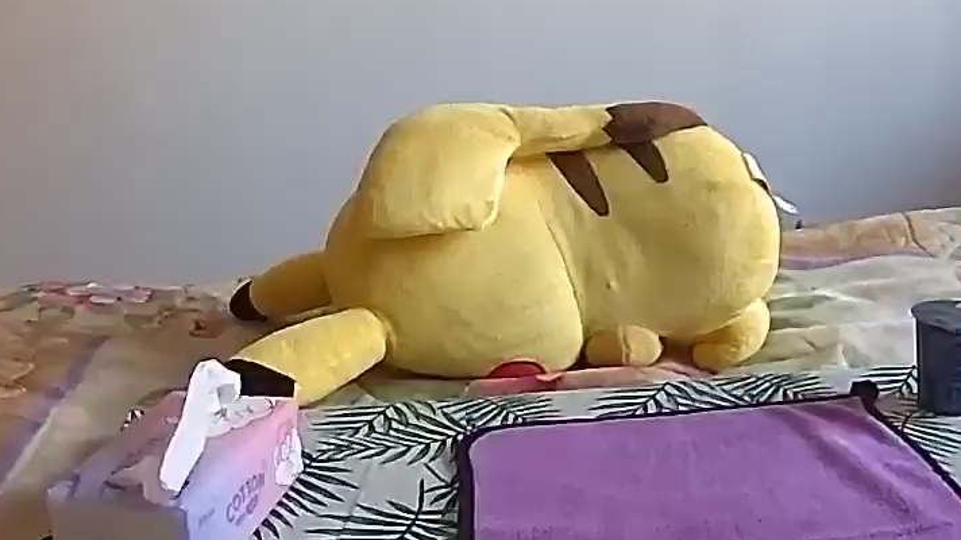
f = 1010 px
If the yellow plush toy seen at x=563, y=250 were knocked directly away from the dark cup seen at x=954, y=358, would it slide toward the left or right edge of the picture? left
Suppose I mirror this picture across its vertical axis. Would the tissue box seen at x=185, y=493 then appear on the left or right? right
If the dark cup seen at x=954, y=358 should be pushed toward the yellow plush toy seen at x=563, y=250, do the fingers go on its left or right side in the camera image? right
